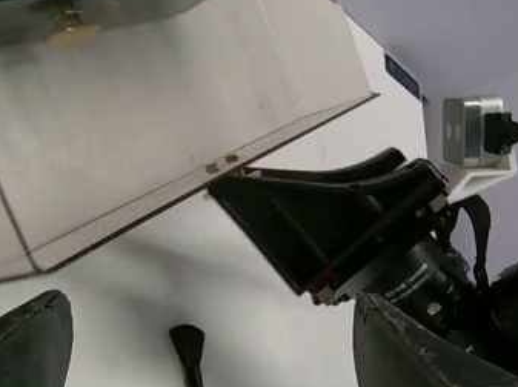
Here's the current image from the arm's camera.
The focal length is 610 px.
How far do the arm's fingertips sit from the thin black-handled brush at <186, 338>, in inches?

12.6 in

